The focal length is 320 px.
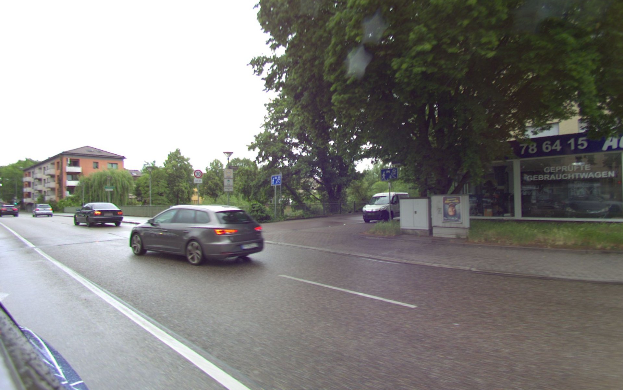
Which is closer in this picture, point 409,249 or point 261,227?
point 261,227

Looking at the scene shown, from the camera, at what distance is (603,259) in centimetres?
786

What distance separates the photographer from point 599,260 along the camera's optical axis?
783cm

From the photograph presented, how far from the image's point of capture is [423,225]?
11815mm

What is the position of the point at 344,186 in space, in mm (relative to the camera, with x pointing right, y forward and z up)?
(3527, 30220, 671)

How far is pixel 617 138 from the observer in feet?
44.9

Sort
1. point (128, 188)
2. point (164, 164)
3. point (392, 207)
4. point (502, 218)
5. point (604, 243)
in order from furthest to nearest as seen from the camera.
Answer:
1. point (164, 164)
2. point (128, 188)
3. point (392, 207)
4. point (502, 218)
5. point (604, 243)

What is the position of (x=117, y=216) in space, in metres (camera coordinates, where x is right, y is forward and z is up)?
(-11.09, 18.99, -1.27)

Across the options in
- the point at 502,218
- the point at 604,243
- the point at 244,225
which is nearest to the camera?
the point at 244,225

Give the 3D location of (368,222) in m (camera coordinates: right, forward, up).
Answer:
(3.86, 20.39, -1.74)

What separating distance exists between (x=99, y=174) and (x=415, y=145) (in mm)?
61758

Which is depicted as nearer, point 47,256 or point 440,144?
point 47,256

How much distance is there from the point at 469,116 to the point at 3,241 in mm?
17756

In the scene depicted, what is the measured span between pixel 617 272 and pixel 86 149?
8628 centimetres

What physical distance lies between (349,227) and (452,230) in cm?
648

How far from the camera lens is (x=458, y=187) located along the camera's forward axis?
508 inches

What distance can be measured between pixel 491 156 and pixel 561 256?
3.38 m

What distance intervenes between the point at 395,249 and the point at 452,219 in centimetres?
262

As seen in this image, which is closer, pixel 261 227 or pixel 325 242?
pixel 261 227

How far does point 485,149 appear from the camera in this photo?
1094cm

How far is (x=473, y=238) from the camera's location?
10.5m

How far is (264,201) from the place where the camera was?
104ft

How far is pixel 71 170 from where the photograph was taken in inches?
2586
